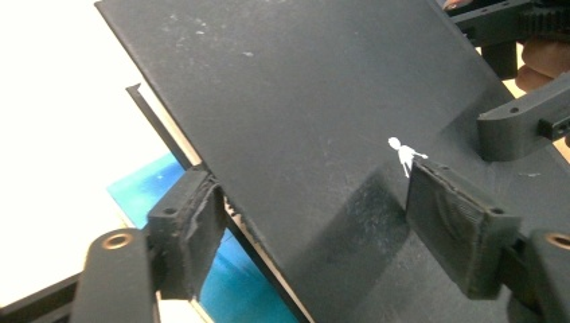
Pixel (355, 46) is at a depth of 12.4 cm.
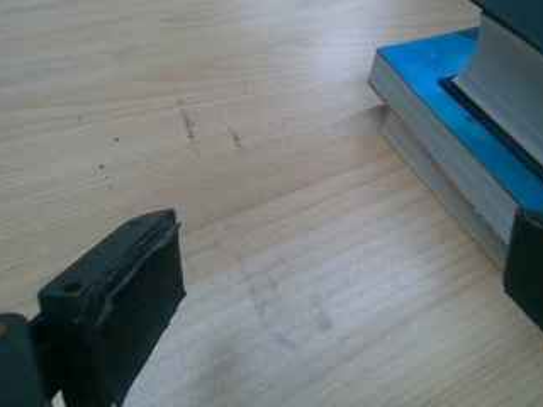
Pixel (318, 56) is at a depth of 22.8 cm.
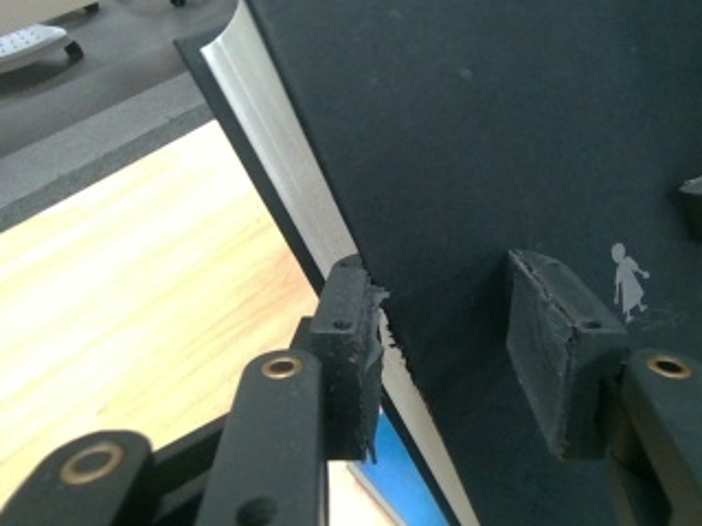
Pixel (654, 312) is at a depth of 13.1 cm.
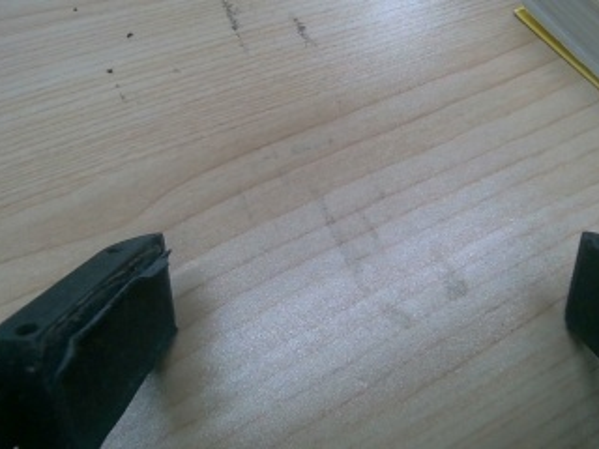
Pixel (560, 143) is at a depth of 11.4 cm.
